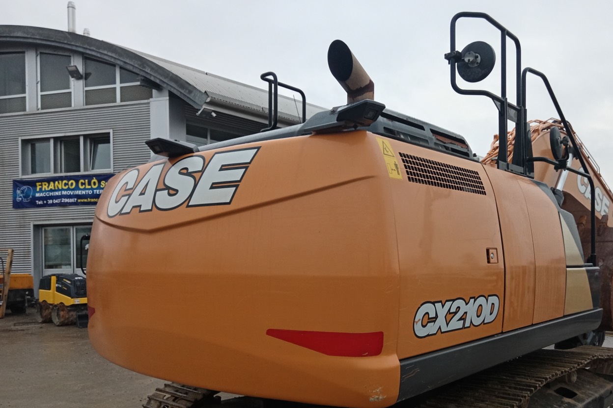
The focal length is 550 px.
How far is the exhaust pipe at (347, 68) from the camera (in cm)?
275.5
